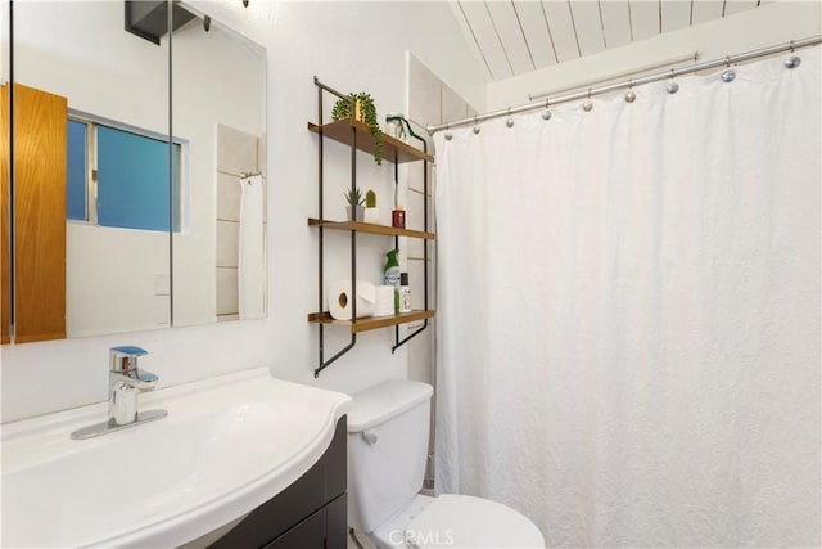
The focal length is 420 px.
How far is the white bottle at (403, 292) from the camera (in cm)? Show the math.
Opposite edges: (403, 271), (403, 312)
True size ≈ 15.4 cm
Size in the image = 312 − 271 = 41 px
Distance = focal length × true size ÷ size in the image = 420 × 15.4 ÷ 41 = 157.8 cm
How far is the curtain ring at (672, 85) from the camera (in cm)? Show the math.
Opposite edges: (672, 69), (672, 94)
True size ≈ 8.3 cm
Size in the image = 94 − 69 = 25 px
Distance = focal length × true size ÷ size in the image = 420 × 8.3 ÷ 25 = 139.4 cm
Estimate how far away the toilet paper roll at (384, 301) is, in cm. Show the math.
Opposite edges: (384, 285), (384, 316)
True size ≈ 10.8 cm
Size in the image = 316 − 285 = 31 px
Distance = focal length × true size ÷ size in the image = 420 × 10.8 ÷ 31 = 146.3 cm
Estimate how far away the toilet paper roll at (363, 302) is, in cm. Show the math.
Opposite edges: (328, 299), (375, 299)
True size ≈ 14.6 cm
Size in the image = 375 − 328 = 47 px
Distance = focal length × true size ÷ size in the image = 420 × 14.6 ÷ 47 = 130.5 cm
